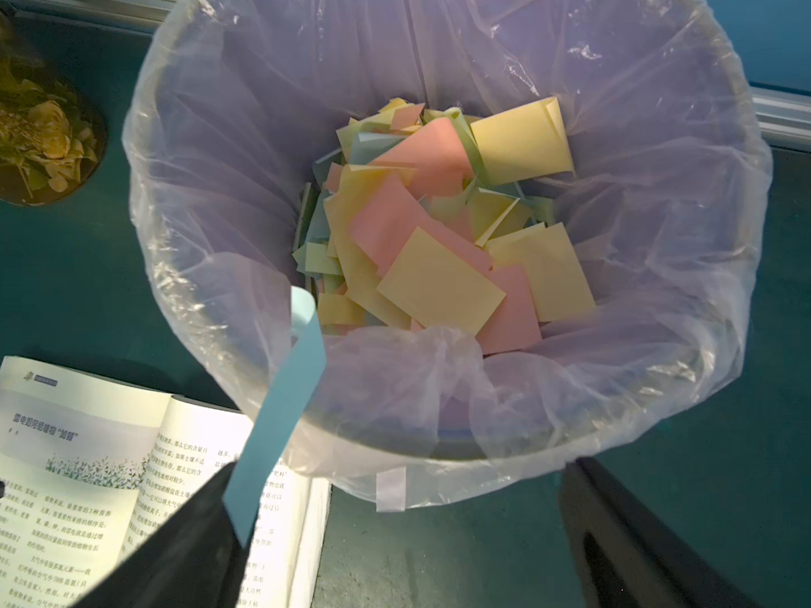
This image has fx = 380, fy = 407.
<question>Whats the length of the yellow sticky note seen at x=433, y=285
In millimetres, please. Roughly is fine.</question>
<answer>I'd put the yellow sticky note seen at x=433, y=285 at 71mm.</answer>
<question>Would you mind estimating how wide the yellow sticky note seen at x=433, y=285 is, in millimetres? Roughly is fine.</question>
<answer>Best guess: 49mm.</answer>
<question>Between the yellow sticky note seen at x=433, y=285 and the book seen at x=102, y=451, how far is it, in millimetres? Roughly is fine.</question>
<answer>They're about 351mm apart.</answer>
